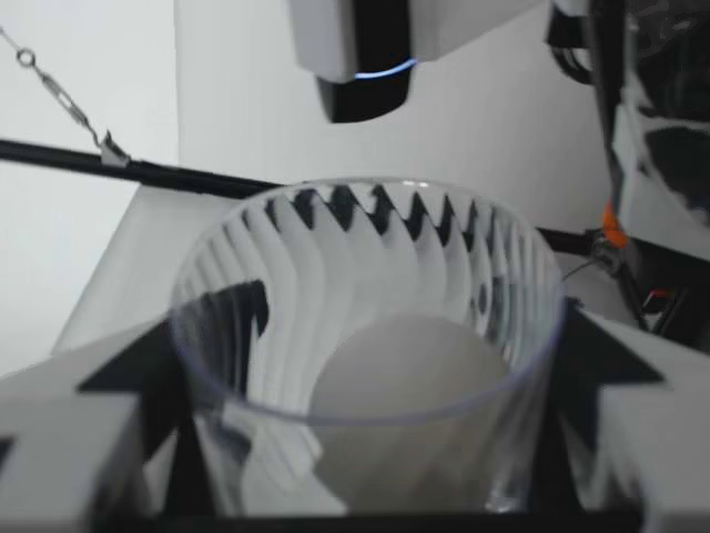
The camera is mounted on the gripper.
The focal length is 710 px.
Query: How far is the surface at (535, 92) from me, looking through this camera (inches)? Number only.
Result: 32.0
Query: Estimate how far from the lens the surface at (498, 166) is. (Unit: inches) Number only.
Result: 32.9
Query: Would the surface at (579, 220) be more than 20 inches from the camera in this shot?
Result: yes
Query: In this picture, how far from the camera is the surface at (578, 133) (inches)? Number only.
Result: 32.7
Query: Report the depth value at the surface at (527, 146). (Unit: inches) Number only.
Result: 32.7
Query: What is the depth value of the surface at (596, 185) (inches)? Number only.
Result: 33.4
